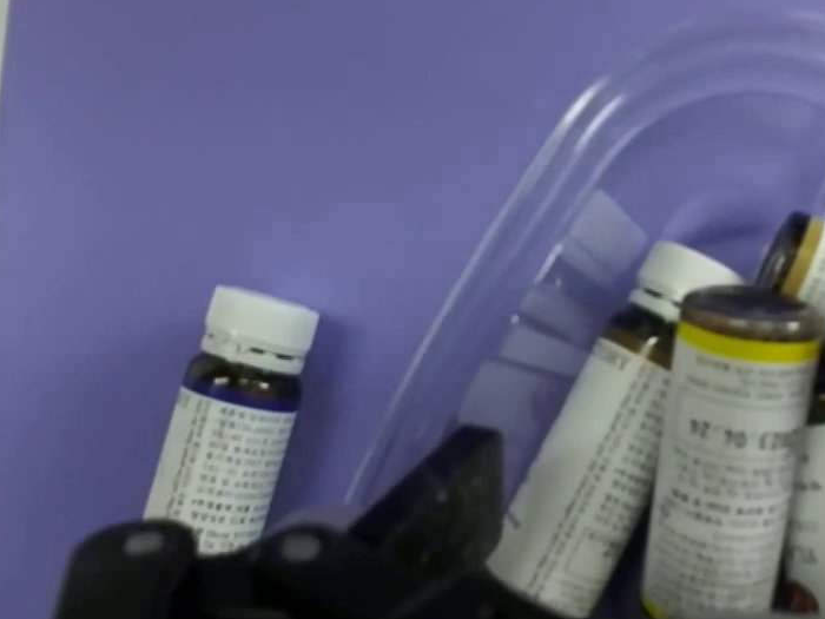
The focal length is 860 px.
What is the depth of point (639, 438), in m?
0.160
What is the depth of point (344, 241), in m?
0.198
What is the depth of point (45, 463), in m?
0.206
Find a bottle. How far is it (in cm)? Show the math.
Pixel: (239, 386)
Endpoints: (174, 406), (287, 439)
Size in pixels = sqrt((287 - 174)**2 + (439 - 406)**2) = 118 px
Physical size ~ 2.3 cm
Distance from the camera = focal length * physical size / size in pixels = 860 * 2.3 / 118 = 16.8 cm
